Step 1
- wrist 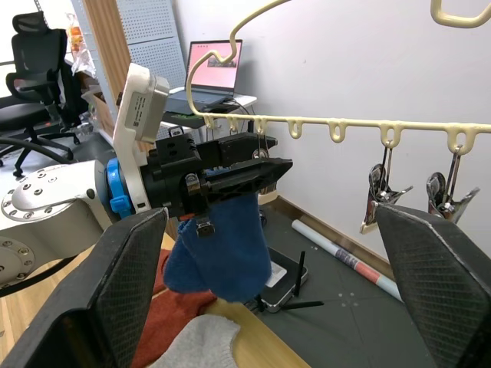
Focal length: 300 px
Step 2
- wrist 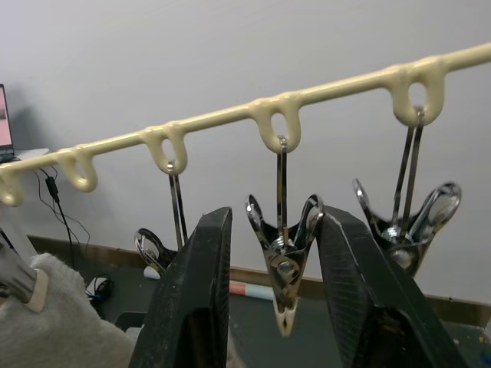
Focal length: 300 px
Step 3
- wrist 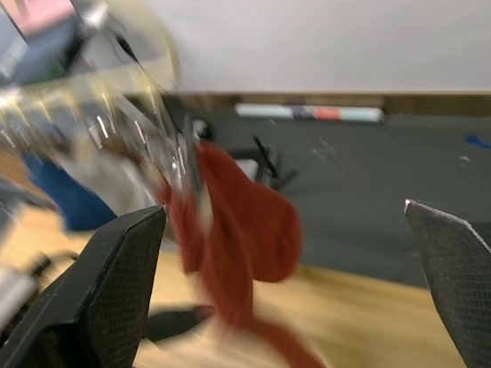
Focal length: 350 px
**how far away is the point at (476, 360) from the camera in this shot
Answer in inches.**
~3 inches

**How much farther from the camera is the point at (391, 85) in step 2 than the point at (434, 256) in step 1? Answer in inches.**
2 inches

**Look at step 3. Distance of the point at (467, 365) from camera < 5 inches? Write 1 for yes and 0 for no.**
1

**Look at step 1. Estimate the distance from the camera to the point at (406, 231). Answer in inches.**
~3 inches

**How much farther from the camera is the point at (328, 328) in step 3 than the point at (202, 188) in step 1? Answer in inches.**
5 inches

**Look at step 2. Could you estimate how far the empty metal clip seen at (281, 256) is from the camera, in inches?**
~4 inches

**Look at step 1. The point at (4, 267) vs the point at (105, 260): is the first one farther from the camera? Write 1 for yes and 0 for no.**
1

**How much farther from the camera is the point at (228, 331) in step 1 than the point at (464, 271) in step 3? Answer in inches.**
11 inches

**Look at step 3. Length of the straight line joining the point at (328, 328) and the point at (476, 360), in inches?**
~11 inches

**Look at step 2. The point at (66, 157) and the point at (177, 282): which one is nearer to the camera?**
the point at (177, 282)

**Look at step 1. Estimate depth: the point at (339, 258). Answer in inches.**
~48 inches

